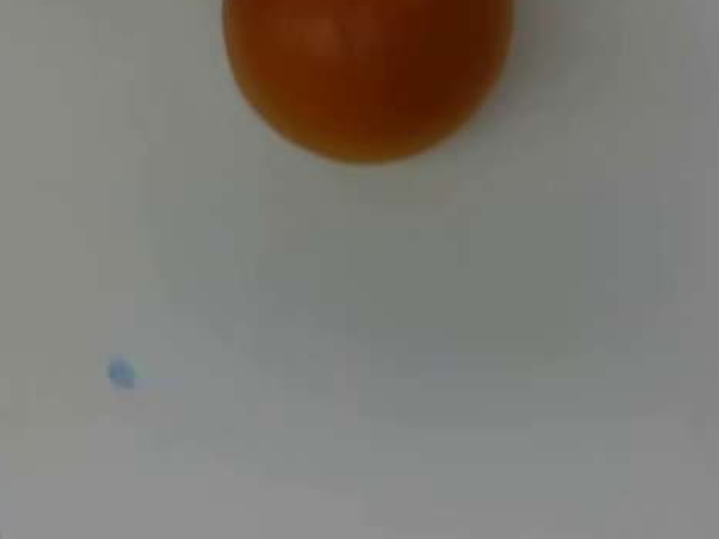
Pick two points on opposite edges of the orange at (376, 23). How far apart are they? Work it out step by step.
Physical size: about 6.5 cm
Edges: (222, 23), (512, 23)
Size in the image = 512 - 222 = 290 px
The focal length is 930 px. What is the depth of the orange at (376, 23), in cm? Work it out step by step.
Distance = focal length * physical size / size in the image = 930 * 6.5 / 290 = 20.8 cm
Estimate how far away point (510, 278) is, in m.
0.25
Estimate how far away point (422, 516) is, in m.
0.25
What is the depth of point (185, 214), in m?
0.25
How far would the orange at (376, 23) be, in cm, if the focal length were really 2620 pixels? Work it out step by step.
Distance = focal length * physical size / size in the image = 2620 * 6.5 / 290 = 58.7 cm
